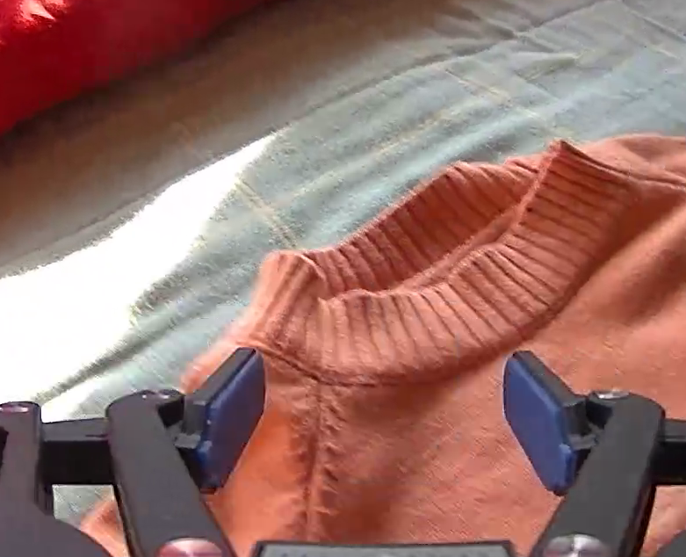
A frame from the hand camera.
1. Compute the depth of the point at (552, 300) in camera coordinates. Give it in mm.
around 261 millimeters
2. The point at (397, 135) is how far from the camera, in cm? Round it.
around 36 centimeters
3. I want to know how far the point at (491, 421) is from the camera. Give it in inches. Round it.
around 9 inches
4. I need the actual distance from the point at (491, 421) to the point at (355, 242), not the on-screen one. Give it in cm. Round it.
around 10 centimeters
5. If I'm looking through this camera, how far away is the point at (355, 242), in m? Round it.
around 0.29 meters
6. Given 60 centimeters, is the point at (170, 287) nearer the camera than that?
yes
